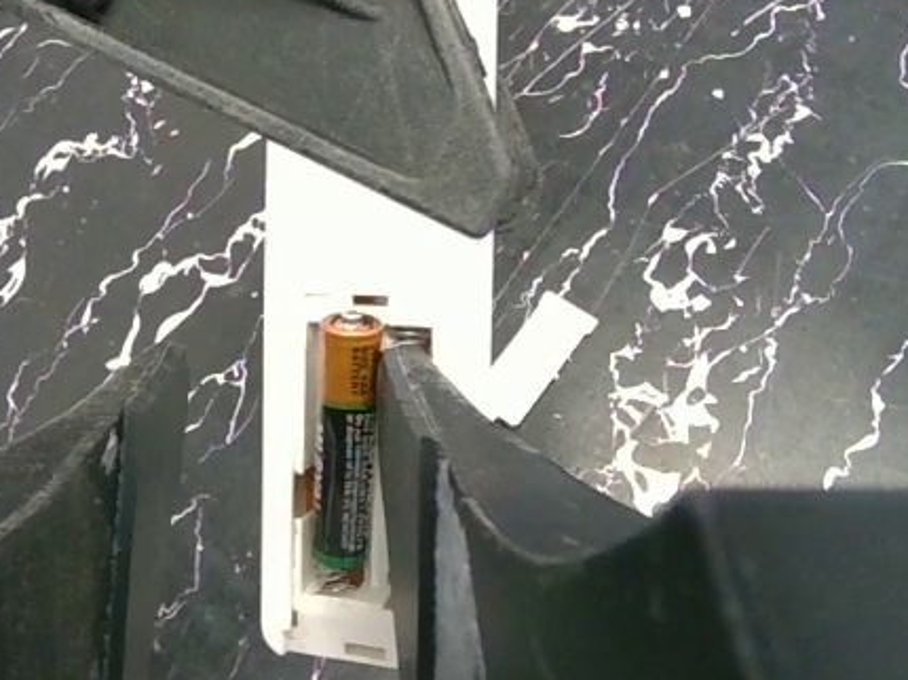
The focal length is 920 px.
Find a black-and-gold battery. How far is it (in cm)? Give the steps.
Position in the image: (351, 332)
Edges: (337, 570), (352, 310)
Size in the image = sqrt((352 - 337)**2 + (570 - 310)**2) = 260 px
True size ~ 4.3 cm
Distance from the camera = focal length * true size / size in the image = 920 * 4.3 / 260 = 15.2 cm
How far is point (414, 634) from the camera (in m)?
0.11
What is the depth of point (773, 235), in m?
0.40
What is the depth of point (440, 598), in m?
0.09
